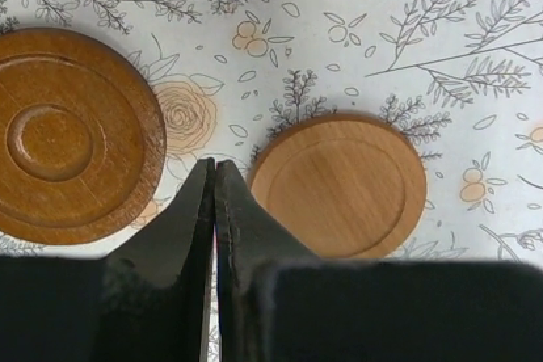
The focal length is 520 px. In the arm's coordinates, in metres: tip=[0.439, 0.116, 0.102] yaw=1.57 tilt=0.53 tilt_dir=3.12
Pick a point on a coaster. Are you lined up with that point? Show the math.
Coaster: at (340, 179)
Spot straight below the gripper: (216, 78)
Offset right in the picture ≈ 0.060 m
Offset up in the picture ≈ -0.051 m
Picture right, in the arm's axes = (cos(yaw), sin(yaw)) = (cos(1.57), sin(1.57)) = (0.001, 1.000)
Picture up, in the arm's axes = (-sin(yaw), cos(yaw)) = (-1.000, 0.001)
Move = offset right × picture right + offset up × picture up = 0.060 × (0.001, 1.000) + (-0.051) × (-1.000, 0.001) = (0.051, 0.060) m
Goal = tip + move = (0.439, 0.116) + (0.051, 0.060) = (0.490, 0.176) m
Length of the move = √(0.051² + 0.060²) = 0.079 m
Lined up (within 0.02 m)? 0.079 ≥ 0.02, so no
